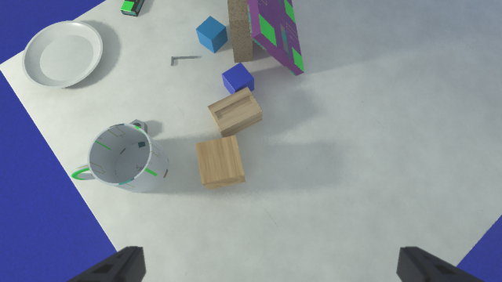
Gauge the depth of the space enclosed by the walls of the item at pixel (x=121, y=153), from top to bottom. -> 7.1 cm
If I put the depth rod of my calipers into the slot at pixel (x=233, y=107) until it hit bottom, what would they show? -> 0.4 cm
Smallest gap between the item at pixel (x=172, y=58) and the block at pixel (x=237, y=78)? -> 7.4 cm
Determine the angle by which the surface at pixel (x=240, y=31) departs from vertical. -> 0°
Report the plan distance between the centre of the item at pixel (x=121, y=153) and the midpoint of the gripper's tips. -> 21.3 cm
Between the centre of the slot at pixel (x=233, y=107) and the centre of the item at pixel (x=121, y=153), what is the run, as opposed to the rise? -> 16.7 cm
